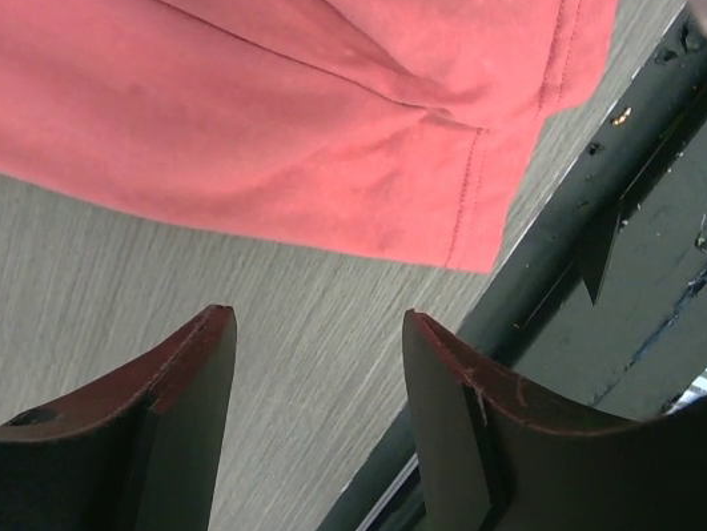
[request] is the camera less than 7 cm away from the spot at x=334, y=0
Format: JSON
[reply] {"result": false}
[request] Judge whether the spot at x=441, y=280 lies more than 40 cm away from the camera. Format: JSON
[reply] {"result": false}
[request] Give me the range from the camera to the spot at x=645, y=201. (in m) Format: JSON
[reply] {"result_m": 0.251}
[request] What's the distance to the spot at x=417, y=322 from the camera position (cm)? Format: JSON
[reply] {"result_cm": 12.8}
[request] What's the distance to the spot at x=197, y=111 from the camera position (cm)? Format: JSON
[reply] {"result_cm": 19.0}
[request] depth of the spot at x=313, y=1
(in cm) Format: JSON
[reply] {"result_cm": 17.6}
